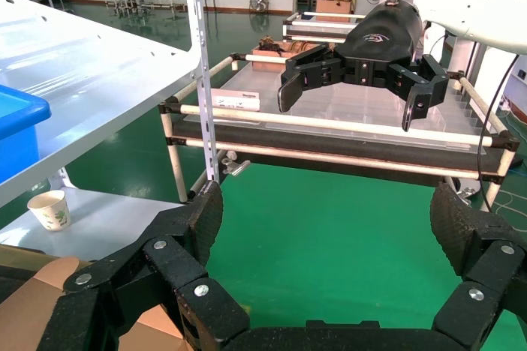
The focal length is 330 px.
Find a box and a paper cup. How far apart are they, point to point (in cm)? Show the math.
Box: at (19, 109), depth ~ 29.2 cm
Paper cup: at (48, 204), depth ~ 74.8 cm
Gap across the image ~ 36.7 cm
Depth gap = 74.8 - 29.2 = 45.6 cm
Straight-line distance = sqrt(gap across the image**2 + depth gap**2) = sqrt(36.7**2 + 45.6**2) = 58.5 cm
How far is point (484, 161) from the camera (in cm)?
94.2
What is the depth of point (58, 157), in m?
0.347
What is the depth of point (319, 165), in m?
1.053
